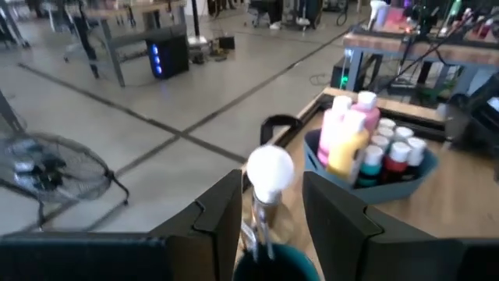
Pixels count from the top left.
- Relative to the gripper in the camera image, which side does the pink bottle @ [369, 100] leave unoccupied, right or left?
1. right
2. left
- 2
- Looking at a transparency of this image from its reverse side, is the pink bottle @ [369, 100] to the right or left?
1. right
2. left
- 2
